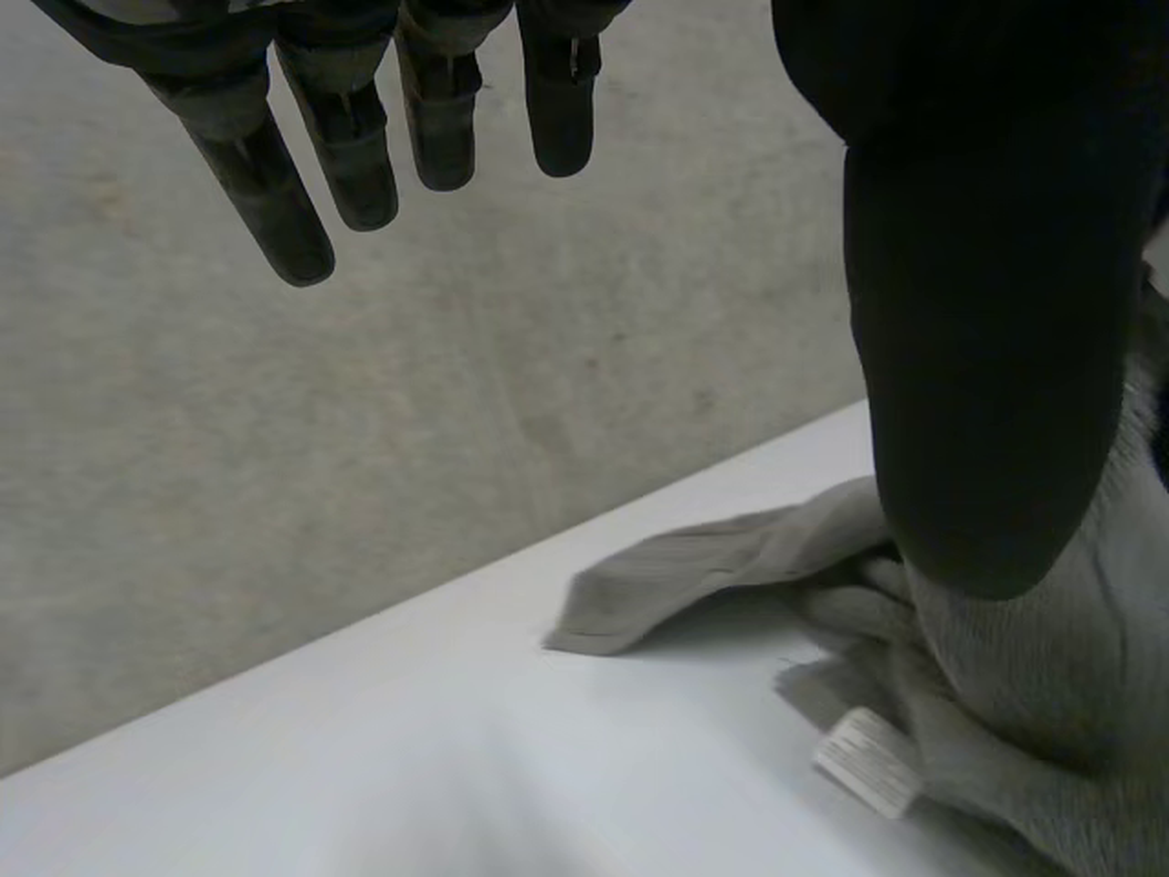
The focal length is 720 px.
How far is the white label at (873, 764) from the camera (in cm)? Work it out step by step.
Real size ≈ 3.4 cm
Opposite edges: (851, 794), (898, 731)
Size in the image = √((898 - 851)² + (794 - 731)²) = 79 px
Depth = focal length · real size / size in the image = 720 · 3.4 / 79 = 31.0 cm
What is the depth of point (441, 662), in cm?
53.8
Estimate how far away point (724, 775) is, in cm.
34.0
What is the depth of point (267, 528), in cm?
62.3
